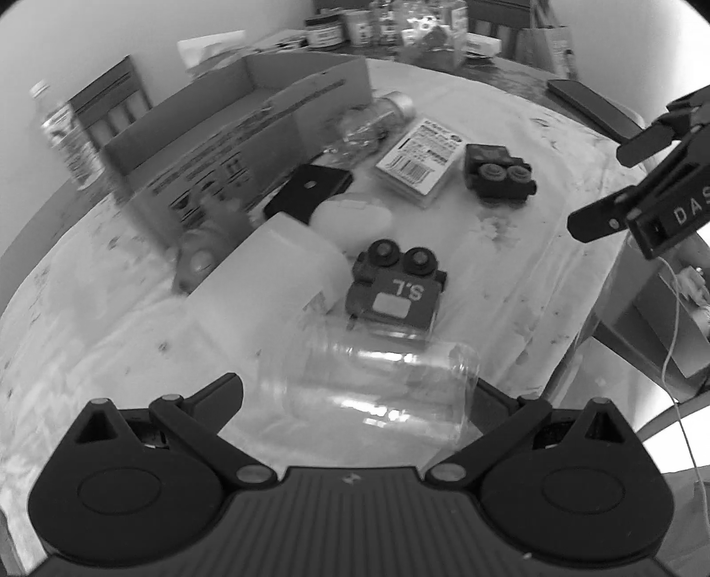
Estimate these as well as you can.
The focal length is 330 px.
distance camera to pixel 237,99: 40.6 centimeters.
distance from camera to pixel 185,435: 7.0 centimeters.
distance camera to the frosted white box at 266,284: 17.0 centimeters.
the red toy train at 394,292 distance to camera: 17.0 centimeters.
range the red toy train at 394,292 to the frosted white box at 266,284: 6.7 centimeters.
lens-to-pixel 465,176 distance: 23.9 centimeters.
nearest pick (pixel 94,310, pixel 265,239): Pixel 265,239.
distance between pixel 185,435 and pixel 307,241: 12.9 centimeters.
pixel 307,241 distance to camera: 18.0 centimeters.
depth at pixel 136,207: 18.7 centimeters.
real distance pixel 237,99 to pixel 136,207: 32.1 centimeters.
